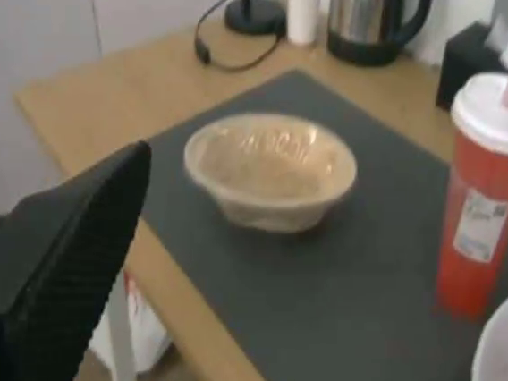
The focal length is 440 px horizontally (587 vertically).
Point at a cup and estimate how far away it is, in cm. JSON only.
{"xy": [483, 206], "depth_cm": 40.1}
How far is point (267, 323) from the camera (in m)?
0.457
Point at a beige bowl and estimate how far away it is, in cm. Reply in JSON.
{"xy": [275, 172], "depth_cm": 57.9}
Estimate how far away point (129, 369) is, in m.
1.129
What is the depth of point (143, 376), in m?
1.305
